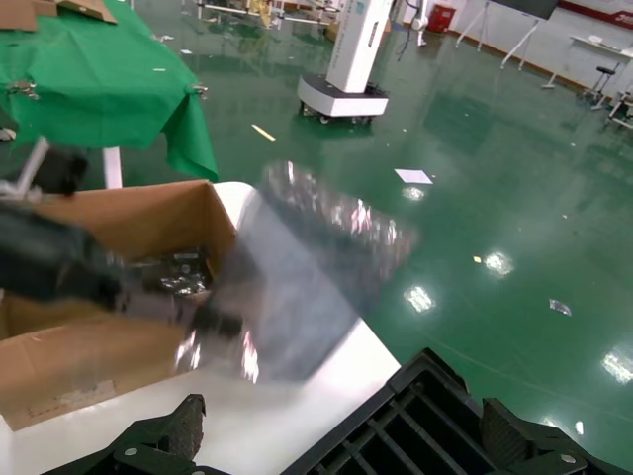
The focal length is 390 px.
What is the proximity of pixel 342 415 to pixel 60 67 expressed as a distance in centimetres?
132.8

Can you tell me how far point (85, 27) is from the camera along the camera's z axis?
1.532 m

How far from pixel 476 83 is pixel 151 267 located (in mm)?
5721

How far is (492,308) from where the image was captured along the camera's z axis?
6.382 ft

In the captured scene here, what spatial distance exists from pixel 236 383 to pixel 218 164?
78.08 inches

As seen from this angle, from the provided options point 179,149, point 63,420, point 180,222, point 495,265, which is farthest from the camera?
point 495,265

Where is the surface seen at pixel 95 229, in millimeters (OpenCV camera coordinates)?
(-349, -17, 601)

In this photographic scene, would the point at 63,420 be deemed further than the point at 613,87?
No

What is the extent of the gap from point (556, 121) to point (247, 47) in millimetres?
3892

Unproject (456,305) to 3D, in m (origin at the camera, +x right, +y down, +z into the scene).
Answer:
(0.678, 0.320, 1.902)

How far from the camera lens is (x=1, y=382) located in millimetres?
377

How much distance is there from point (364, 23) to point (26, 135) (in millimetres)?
2304

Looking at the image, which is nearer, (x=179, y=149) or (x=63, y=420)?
(x=63, y=420)

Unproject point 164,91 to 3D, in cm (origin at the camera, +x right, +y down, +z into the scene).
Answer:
(-51.4, -49.6, 128.4)

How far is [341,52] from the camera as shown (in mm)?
2913

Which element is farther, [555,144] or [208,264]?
[555,144]

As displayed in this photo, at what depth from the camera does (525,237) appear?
2537 mm

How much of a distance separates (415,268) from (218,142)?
1.517 m

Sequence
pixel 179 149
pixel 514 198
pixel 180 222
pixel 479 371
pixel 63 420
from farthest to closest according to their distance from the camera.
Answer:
pixel 514 198, pixel 479 371, pixel 179 149, pixel 180 222, pixel 63 420

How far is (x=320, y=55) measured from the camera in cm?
471.7

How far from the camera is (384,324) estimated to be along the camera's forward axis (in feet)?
5.587

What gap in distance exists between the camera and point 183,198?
0.647m

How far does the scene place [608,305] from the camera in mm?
2199
